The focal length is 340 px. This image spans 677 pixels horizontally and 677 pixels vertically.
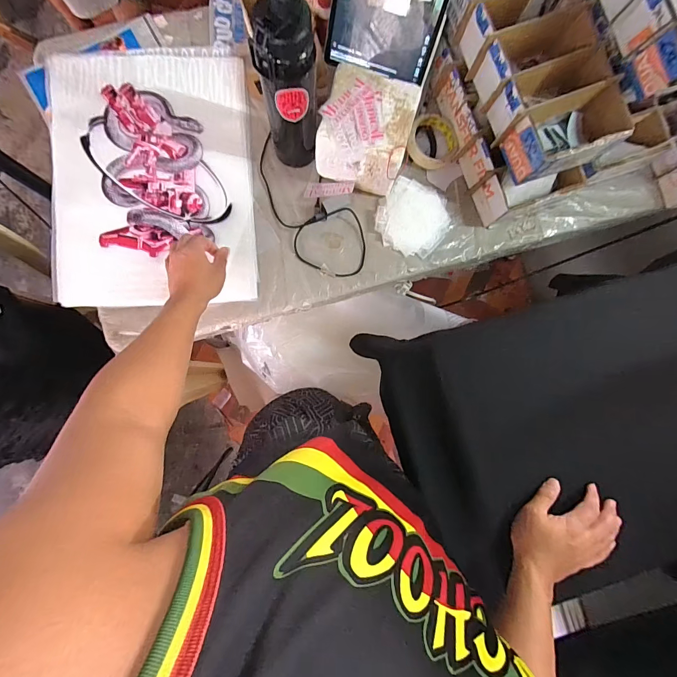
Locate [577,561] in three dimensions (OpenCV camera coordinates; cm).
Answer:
(31.0, 28.9, 44.2)

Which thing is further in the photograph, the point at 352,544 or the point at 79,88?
the point at 79,88

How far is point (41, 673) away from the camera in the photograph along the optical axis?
0.371 feet

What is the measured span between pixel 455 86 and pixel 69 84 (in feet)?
2.250

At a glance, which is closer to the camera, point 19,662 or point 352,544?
point 19,662

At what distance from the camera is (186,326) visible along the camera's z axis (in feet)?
1.477

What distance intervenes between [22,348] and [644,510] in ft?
3.818

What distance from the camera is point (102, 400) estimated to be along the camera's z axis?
1.051ft

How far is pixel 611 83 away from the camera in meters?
0.506

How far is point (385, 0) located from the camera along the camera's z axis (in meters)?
0.490

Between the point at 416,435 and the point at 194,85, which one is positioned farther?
the point at 194,85

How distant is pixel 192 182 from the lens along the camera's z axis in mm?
614

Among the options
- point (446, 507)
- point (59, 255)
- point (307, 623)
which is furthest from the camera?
point (59, 255)

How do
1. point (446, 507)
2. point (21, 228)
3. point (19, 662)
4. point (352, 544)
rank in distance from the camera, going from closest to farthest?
point (19, 662), point (352, 544), point (446, 507), point (21, 228)

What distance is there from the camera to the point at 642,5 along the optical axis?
0.475m

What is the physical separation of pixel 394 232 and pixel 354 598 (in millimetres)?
563

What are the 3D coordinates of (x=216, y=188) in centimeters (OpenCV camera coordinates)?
(-22.0, -27.2, 61.5)

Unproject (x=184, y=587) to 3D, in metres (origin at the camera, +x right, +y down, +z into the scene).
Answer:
(-0.067, 0.108, 0.148)

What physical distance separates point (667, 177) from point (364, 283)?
60.9 centimetres

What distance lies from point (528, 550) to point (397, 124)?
2.067 ft

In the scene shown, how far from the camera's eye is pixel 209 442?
4.224 ft

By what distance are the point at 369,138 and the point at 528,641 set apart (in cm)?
68.6

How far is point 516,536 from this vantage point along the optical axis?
0.455 meters
